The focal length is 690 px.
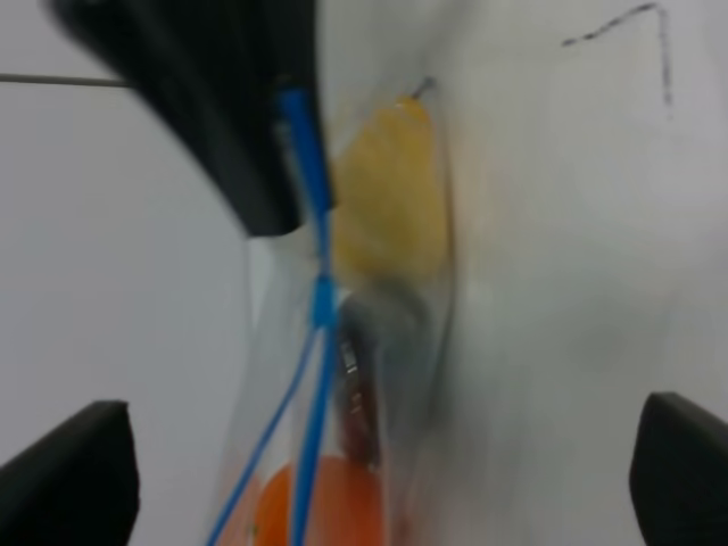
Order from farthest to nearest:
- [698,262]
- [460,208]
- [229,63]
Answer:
[460,208] > [698,262] > [229,63]

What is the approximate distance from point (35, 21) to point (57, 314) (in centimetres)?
21.0

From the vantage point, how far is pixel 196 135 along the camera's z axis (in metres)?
0.17

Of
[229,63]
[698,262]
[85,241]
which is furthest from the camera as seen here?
[85,241]

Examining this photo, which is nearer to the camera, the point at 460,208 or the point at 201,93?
the point at 201,93

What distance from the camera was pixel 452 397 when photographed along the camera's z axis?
1.029 ft

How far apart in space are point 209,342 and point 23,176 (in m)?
0.17

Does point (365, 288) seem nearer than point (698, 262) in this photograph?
No

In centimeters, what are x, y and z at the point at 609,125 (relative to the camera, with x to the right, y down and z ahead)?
(8.4, -4.9, 23.8)

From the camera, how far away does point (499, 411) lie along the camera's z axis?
0.948 ft

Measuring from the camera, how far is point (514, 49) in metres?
0.28

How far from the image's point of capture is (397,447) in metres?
0.34

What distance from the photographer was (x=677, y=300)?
219mm

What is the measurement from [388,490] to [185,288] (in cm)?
25.1

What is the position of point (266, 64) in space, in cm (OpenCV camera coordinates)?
(-2.1, -4.5, 15.4)

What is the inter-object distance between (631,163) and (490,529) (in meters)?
0.16

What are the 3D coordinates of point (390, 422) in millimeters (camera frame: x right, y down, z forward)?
(13, 74, 335)

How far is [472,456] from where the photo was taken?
12.02 inches

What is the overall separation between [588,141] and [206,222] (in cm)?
34.1

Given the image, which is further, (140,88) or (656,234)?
(656,234)

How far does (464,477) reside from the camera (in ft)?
1.02

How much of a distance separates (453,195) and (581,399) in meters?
0.10

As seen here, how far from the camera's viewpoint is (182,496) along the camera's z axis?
53.7 centimetres
